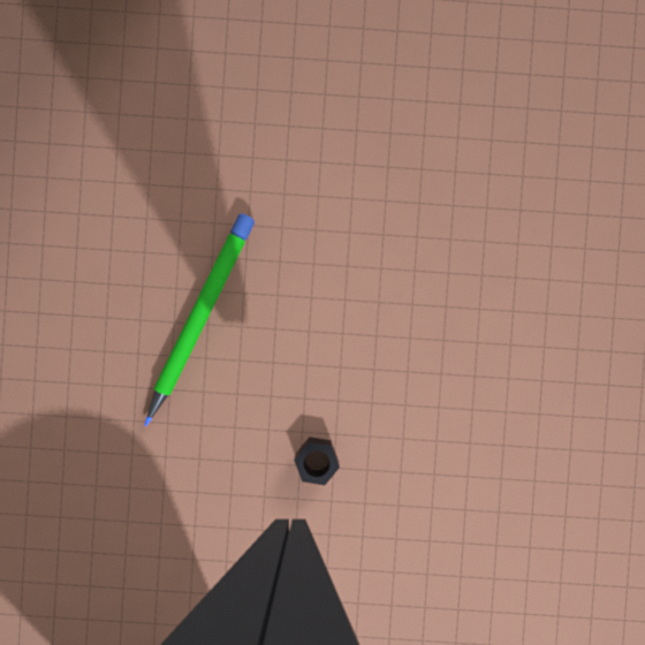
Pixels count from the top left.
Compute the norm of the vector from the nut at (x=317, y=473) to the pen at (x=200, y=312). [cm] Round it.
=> Measured point to point, the nut at (x=317, y=473) and the pen at (x=200, y=312) are 8 cm apart.
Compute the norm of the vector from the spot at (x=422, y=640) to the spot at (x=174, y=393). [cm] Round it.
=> Measured point to point, the spot at (x=422, y=640) and the spot at (x=174, y=393) are 15 cm apart.
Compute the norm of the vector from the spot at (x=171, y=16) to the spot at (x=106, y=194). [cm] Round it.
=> Measured point to point, the spot at (x=171, y=16) and the spot at (x=106, y=194) are 8 cm apart.
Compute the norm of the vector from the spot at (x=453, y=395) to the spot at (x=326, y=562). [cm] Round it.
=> Measured point to point, the spot at (x=453, y=395) and the spot at (x=326, y=562) are 9 cm apart.
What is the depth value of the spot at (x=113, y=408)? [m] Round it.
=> From the viewpoint of this photo, the spot at (x=113, y=408) is 0.18 m away.
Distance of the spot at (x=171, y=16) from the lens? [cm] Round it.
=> In camera coordinates, the spot at (x=171, y=16) has a depth of 18 cm.
